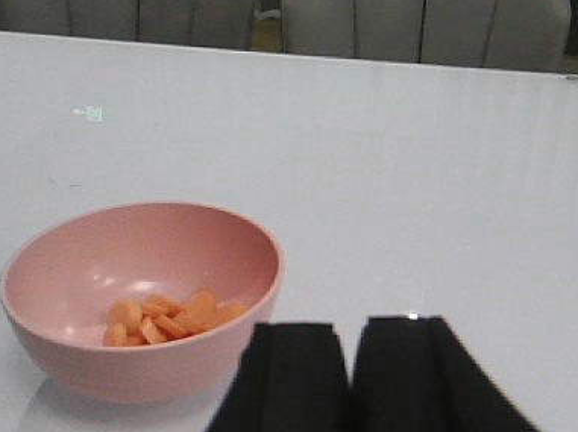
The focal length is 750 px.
(1) 30 cm: is the bowl at pixel (173, 249) wider than that?
Solution: No
(2) Need depth of the bowl at pixel (173, 249) from the camera. Give it in cm. A rough figure will do.
Solution: 43 cm from the camera.
